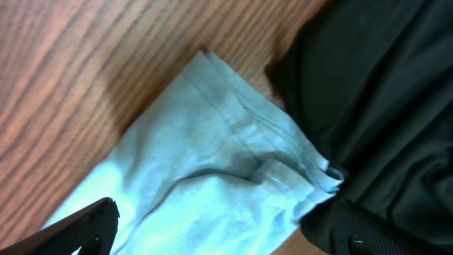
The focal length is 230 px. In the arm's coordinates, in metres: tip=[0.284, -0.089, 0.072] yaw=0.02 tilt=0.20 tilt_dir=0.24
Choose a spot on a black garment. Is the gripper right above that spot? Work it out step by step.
Black garment: at (361, 77)
Where the gripper would land: (204, 137)
Error right in the image ≈ 0.100 m
Error up in the image ≈ 0.042 m
Image right, in the arm's axes = (cos(yaw), sin(yaw)) = (cos(0.02), sin(0.02)) = (1.000, 0.020)
Image up, in the arm's axes = (-sin(yaw), cos(yaw)) = (-0.020, 1.000)
Move = error right * image right + error up * image up = 0.100 * (1.000, 0.020) + 0.042 * (-0.020, 1.000) = (0.099, 0.044) m
Goal = tip + move = (0.284, -0.089) + (0.099, 0.044) = (0.383, -0.045) m
Length of the move = sqrt(0.099^2 + 0.044^2) = 0.108 m
Lined up (within 0.02 m)? 0.108 >= 0.02, so no
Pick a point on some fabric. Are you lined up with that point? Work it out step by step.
Fabric: at (214, 173)
Where the gripper would land: (204, 137)
Error right in the image ≈ 0.006 m
Error up in the image ≈ -0.029 m
Image right, in the arm's axes = (cos(yaw), sin(yaw)) = (cos(0.02), sin(0.02)) = (1.000, 0.020)
Image up, in the arm's axes = (-sin(yaw), cos(yaw)) = (-0.020, 1.000)
Move = error right * image right + error up * image up = 0.006 * (1.000, 0.020) + (-0.029) * (-0.020, 1.000) = (0.007, -0.029) m
Goal = tip + move = (0.284, -0.089) + (0.007, -0.029) = (0.291, -0.118) m
Length of the move = sqrt(0.007^2 + (-0.029)^2) = 0.030 m
Lined up (within 0.02 m)? 0.030 >= 0.02, so no
